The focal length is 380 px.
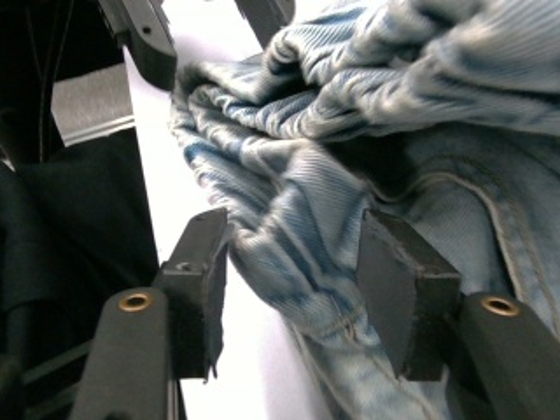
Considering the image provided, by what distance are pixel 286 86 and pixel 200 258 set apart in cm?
7.0

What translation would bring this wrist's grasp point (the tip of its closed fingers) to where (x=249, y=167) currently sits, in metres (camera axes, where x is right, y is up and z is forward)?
(-0.012, 0.020, 0.011)

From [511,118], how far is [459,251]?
40 mm

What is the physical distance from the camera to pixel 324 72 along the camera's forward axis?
98mm

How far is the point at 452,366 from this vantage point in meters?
0.070

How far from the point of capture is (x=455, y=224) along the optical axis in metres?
0.115

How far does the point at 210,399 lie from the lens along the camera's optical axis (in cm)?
14.1

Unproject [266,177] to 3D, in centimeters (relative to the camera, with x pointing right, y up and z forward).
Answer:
(-0.4, 1.0, 11.9)

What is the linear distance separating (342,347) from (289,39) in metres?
0.089

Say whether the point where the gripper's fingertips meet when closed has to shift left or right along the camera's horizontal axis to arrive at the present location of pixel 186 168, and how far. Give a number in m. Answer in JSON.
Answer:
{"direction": "left", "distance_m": 0.054}

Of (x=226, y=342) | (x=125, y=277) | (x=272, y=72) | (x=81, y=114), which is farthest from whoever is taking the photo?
(x=81, y=114)

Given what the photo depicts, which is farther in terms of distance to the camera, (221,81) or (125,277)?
(125,277)

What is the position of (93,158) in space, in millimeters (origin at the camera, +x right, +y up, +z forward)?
(-147, 41, 291)

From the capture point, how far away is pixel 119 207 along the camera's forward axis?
26.7cm

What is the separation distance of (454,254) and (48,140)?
43.2 cm

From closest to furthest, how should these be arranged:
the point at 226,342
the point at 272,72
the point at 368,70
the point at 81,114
the point at 368,70
the point at 272,72
the point at 226,342
the point at 81,114

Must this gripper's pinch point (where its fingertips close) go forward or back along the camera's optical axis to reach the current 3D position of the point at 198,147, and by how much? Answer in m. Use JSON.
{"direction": "forward", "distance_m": 0.023}

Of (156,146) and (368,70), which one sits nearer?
(368,70)

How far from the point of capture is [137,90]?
25.6 cm

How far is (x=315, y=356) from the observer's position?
117 mm

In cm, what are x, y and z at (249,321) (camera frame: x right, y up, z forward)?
(-1.3, -4.6, 15.8)

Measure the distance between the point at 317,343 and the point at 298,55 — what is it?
85 millimetres

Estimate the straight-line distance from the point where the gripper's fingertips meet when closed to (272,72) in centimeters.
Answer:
5.0

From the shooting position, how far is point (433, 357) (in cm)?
7.4

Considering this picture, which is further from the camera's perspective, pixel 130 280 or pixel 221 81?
pixel 130 280

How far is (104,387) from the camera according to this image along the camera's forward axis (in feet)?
0.155

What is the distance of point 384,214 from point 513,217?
6.4cm
